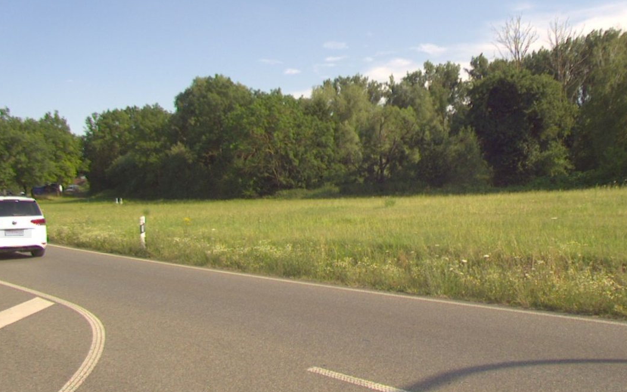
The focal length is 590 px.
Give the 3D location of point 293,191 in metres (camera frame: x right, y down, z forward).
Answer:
(-2.41, -0.60, 76.42)

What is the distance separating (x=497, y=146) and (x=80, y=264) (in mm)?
49382

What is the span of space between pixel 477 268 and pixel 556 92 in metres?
50.6

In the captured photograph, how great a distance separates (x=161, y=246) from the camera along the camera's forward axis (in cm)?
1624

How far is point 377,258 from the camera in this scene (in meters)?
11.7

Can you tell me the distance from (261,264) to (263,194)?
6550 cm

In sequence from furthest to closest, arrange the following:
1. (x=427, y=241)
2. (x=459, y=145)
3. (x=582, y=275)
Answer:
(x=459, y=145) → (x=427, y=241) → (x=582, y=275)

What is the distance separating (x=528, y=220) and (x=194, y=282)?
8.48 metres

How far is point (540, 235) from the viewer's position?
12.1 meters

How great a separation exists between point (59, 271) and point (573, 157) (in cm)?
5625

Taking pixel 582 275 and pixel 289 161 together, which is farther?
pixel 289 161

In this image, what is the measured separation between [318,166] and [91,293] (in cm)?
6848

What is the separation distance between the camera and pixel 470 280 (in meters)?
9.93

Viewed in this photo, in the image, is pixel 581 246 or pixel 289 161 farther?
pixel 289 161

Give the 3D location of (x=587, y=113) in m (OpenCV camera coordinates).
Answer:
(24.40, -7.20, 50.75)

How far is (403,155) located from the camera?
64.0 m

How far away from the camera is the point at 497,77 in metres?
57.1

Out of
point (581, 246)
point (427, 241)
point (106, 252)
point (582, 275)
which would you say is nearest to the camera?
point (582, 275)

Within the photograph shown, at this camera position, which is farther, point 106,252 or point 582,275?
point 106,252

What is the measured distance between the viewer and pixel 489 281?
9000 mm

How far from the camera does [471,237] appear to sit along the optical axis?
12267mm

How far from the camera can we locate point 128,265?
14.9 metres

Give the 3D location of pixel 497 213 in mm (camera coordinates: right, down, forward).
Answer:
(5461, 517, 17156)
